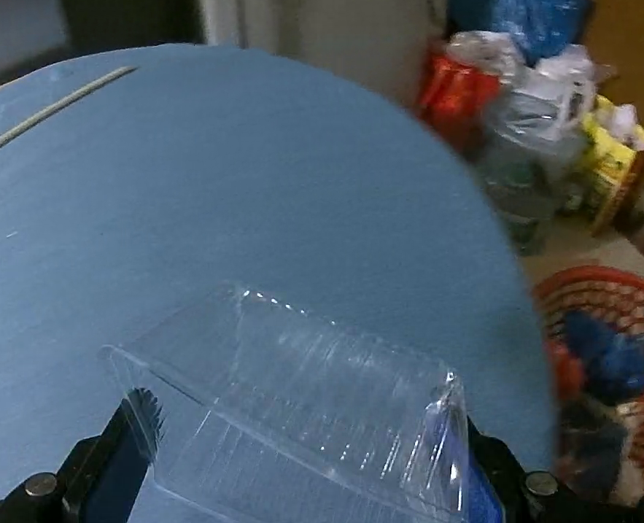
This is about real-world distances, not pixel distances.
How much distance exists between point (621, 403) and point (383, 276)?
0.278 m

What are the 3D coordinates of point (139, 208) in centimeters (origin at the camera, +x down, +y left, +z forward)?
(-4.0, 13.2, 30.7)

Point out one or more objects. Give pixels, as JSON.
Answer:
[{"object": "clear plastic container", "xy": [309, 419]}]

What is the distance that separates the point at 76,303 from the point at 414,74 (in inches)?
38.52

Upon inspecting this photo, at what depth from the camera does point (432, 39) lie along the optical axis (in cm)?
101.6

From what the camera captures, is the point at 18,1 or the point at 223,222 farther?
the point at 18,1

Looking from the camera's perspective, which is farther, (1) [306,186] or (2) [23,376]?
(1) [306,186]

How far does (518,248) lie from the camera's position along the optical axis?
105.2cm

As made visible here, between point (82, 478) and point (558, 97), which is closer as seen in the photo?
point (82, 478)

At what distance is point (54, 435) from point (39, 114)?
0.393m

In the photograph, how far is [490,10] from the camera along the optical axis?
107.8cm

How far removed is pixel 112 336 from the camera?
0.233 meters

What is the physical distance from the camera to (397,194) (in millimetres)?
316

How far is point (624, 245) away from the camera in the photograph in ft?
3.767

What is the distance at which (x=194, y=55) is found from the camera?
0.505 m

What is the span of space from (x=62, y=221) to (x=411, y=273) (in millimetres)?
255

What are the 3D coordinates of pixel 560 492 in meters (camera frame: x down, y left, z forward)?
(0.044, -0.047, 0.069)

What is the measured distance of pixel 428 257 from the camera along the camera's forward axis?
0.275m
